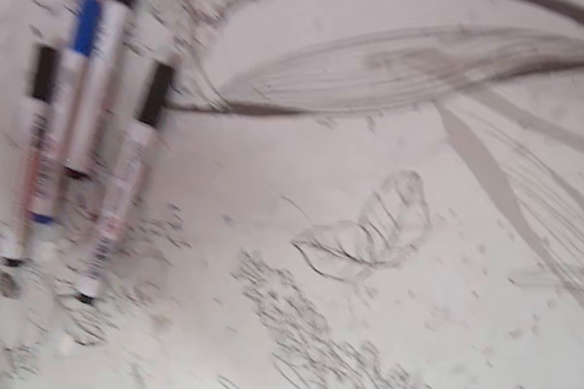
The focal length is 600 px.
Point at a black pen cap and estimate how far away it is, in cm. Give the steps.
Location: (163, 68)
Edges: (145, 124), (167, 63)
Size in pixels = sqrt((167 - 145)^2 + (124 - 63)^2) = 65 px
Actual size ≈ 3.5 cm
Depth = focal length * actual size / size in pixels = 600 * 3.5 / 65 = 32.3 cm
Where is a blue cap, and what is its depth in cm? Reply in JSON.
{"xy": [92, 5], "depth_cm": 37.5}
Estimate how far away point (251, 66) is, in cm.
32.0
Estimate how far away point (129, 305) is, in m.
0.342
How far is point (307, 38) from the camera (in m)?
0.305
